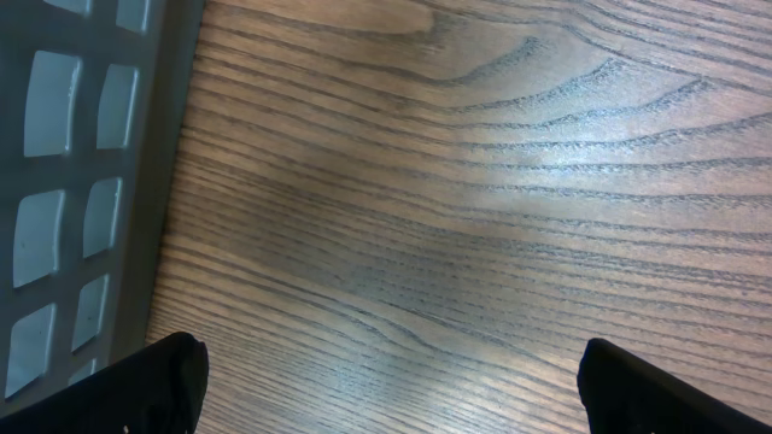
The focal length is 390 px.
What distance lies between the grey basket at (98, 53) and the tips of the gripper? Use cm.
11.3
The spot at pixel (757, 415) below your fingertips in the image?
yes
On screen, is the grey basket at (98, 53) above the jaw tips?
yes
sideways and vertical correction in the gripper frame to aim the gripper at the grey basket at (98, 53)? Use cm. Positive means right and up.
-8.0, 6.6
